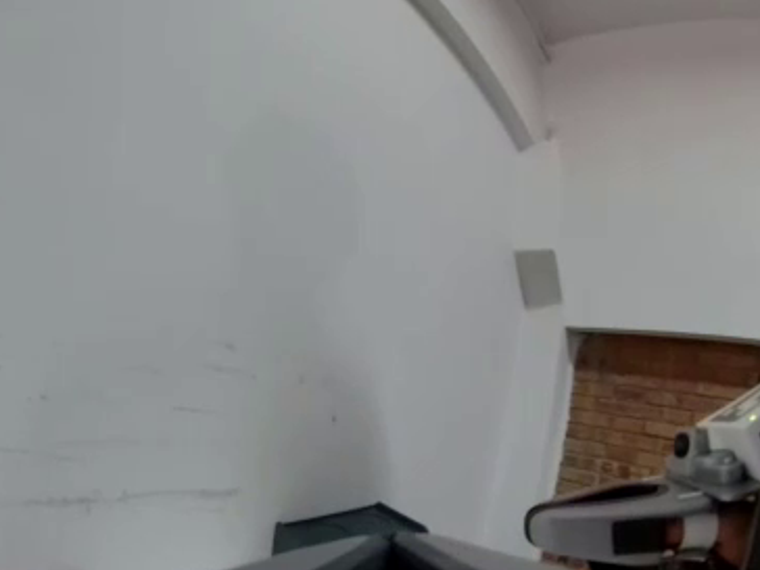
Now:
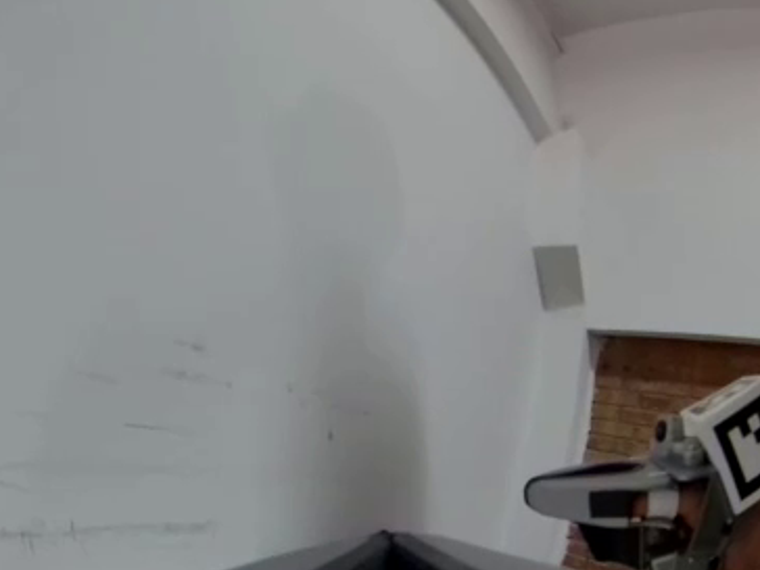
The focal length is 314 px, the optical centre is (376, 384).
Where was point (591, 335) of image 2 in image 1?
[570, 332]
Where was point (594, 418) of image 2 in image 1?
[572, 409]
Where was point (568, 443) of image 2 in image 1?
[548, 434]
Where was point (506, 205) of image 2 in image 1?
[489, 214]
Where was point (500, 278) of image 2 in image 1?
[482, 281]
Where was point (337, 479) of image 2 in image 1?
[338, 456]
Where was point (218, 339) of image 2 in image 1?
[244, 340]
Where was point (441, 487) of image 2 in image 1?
[428, 468]
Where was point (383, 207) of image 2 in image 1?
[376, 225]
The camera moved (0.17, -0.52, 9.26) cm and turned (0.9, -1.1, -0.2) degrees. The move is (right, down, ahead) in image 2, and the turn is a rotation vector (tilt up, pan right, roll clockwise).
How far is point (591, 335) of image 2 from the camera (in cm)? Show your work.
Match in image 1: (570, 332)
Lens distortion: too large to triangulate
Depth by eye ≈ 100.5 cm
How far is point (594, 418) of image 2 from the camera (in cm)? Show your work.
Match in image 1: (572, 409)
Lens distortion: too large to triangulate
Depth by eye ≈ 104.5 cm
